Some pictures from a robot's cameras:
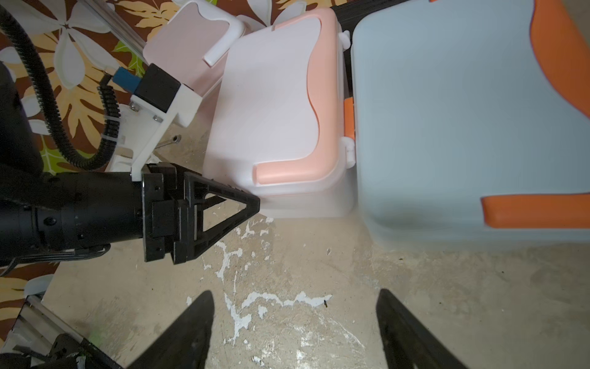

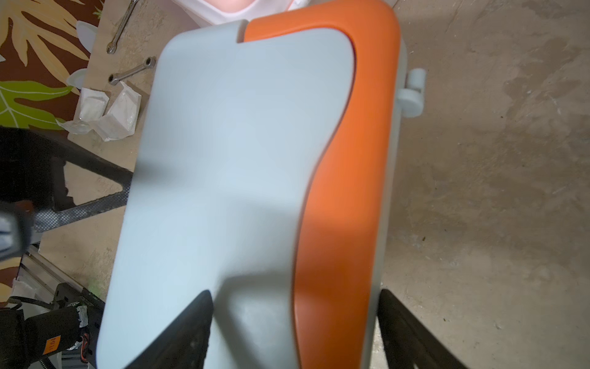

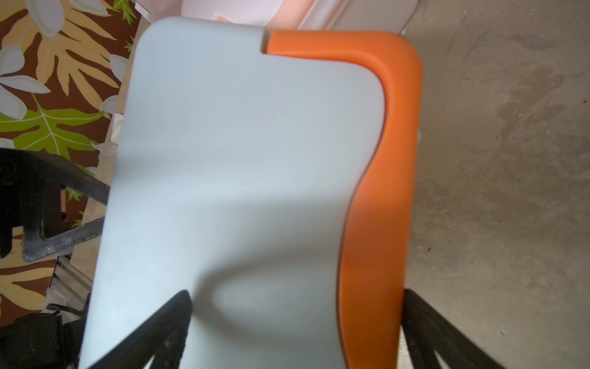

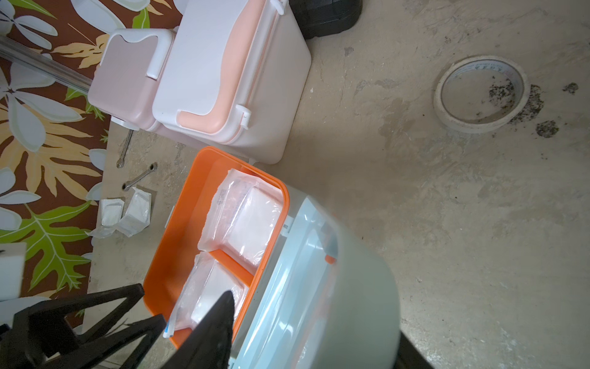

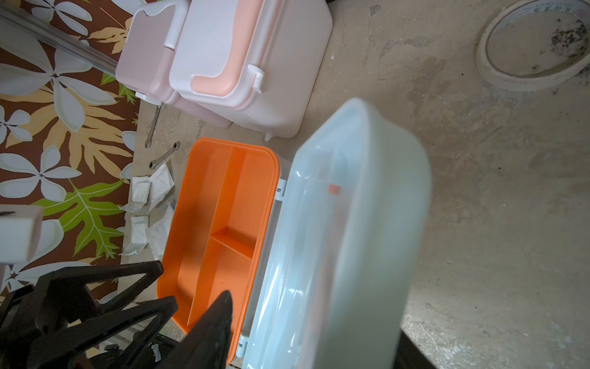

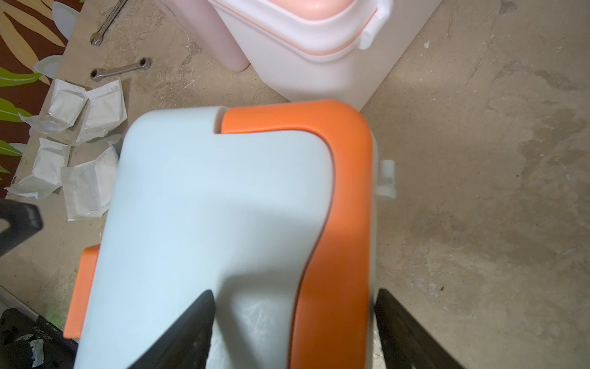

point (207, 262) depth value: 0.100 m
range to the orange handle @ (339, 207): 0.088 m
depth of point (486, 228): 0.200 m
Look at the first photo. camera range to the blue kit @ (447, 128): 0.149 m
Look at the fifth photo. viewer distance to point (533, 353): 0.191 m
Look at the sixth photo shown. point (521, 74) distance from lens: 0.215 m
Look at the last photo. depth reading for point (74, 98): 0.402 m
